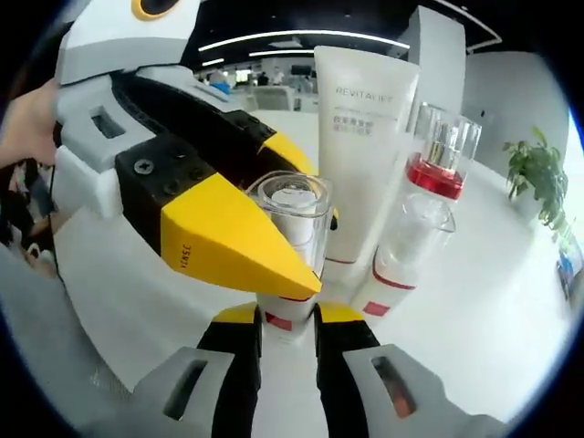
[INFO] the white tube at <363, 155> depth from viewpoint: 10.1 centimeters
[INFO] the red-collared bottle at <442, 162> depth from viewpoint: 7.9 centimeters
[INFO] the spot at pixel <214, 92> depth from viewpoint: 7.9 centimeters
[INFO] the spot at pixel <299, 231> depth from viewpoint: 6.0 centimeters
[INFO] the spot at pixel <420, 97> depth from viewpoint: 169.0 centimeters
